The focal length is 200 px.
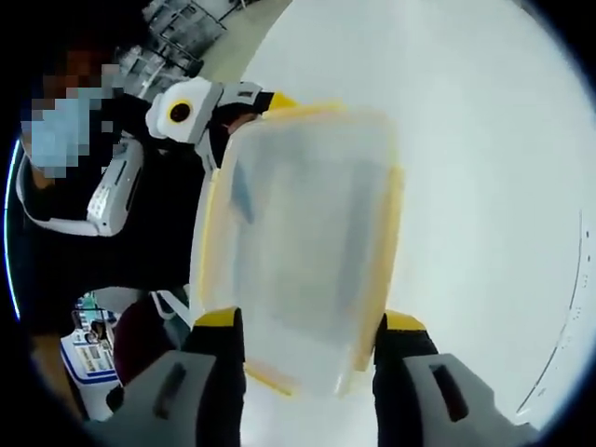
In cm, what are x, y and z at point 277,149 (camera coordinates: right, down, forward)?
(-3.7, -9.4, 22.4)

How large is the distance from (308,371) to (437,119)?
0.31m

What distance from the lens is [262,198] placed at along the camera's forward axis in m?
0.22

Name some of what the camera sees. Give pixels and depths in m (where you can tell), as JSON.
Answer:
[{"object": "white table", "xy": [484, 168]}, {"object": "box", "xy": [303, 242], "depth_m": 0.197}]

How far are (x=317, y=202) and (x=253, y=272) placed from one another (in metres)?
0.11

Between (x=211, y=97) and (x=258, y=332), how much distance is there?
28.8 centimetres

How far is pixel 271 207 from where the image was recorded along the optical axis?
0.715 ft

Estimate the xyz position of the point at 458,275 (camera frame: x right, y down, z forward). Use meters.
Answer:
(0.133, 0.043, 0.133)

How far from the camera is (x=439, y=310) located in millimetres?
136

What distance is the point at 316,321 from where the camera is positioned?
0.18 meters

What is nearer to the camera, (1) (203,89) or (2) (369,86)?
(1) (203,89)

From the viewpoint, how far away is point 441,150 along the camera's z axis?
0.15 meters

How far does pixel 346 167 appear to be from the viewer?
0.612ft

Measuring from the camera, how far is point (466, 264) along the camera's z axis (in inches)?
5.14

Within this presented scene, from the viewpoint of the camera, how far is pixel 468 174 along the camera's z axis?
0.14 meters

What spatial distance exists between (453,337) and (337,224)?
16.3cm
